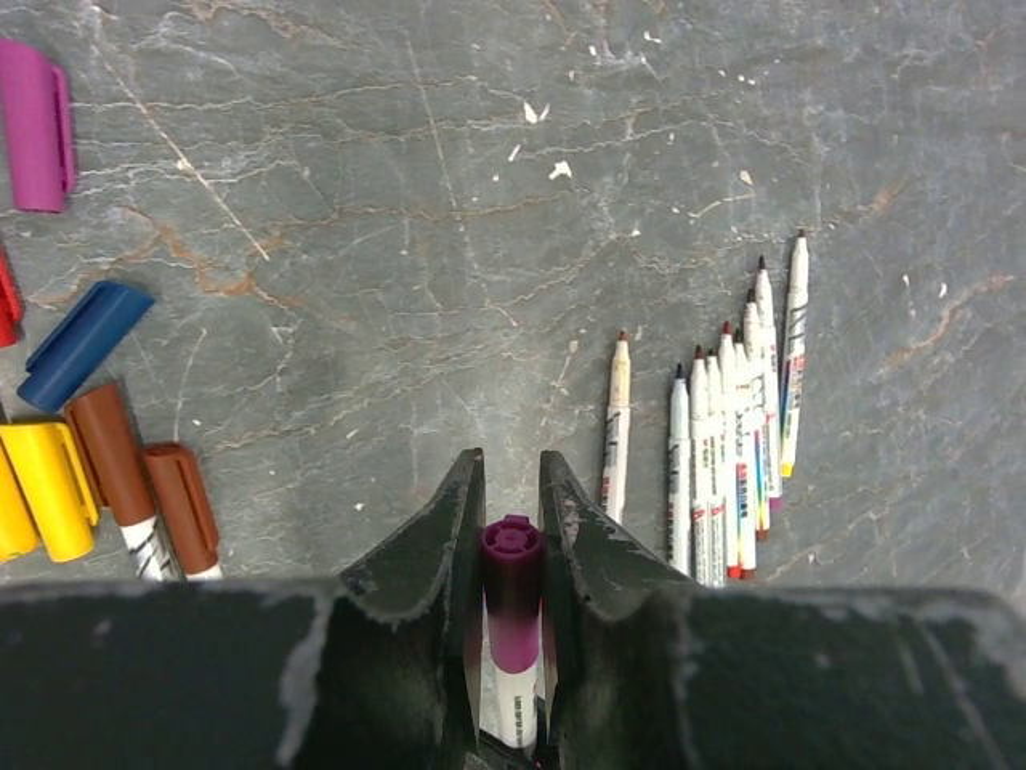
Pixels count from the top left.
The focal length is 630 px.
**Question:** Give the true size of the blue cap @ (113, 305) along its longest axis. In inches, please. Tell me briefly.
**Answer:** Maybe 1.6 inches.

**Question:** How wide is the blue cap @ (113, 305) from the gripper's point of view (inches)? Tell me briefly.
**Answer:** I'd say 0.6 inches.

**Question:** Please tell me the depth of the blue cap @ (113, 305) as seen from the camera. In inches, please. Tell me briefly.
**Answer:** Roughly 6.9 inches.

